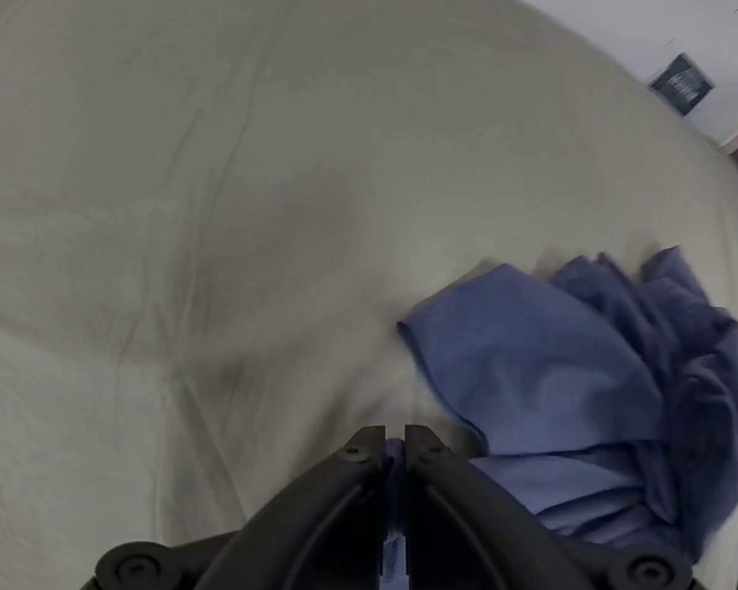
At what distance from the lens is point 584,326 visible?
181mm

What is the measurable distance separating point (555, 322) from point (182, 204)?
0.23 meters

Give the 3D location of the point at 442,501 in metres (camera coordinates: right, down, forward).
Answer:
(0.015, 0.044, 0.066)

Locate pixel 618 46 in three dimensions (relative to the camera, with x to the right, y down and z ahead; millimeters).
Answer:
(595, -601, 561)

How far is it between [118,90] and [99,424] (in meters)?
0.24

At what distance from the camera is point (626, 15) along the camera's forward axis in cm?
48.1

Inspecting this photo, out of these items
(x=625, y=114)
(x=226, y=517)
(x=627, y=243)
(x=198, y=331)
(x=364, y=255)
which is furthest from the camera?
(x=625, y=114)

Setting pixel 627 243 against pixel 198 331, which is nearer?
pixel 198 331

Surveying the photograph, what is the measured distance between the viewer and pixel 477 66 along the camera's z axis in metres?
0.32

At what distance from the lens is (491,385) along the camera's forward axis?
17.0 centimetres

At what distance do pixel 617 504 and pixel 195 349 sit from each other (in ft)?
0.88

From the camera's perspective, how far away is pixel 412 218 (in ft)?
0.73

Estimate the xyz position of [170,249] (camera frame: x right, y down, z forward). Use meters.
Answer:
(-0.111, -0.024, 0.176)

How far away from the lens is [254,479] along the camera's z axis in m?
0.15

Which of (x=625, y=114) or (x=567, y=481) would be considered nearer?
(x=567, y=481)

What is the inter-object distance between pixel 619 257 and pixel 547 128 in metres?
0.15

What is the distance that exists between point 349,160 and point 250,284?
0.11 metres

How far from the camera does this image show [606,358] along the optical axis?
0.18 meters

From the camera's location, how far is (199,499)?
13.9 centimetres

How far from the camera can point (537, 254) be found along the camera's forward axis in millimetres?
240

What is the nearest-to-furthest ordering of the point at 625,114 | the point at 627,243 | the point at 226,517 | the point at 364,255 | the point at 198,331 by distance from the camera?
the point at 226,517 → the point at 198,331 → the point at 364,255 → the point at 627,243 → the point at 625,114

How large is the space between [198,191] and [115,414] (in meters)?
0.13

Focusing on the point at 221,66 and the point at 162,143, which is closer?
the point at 162,143
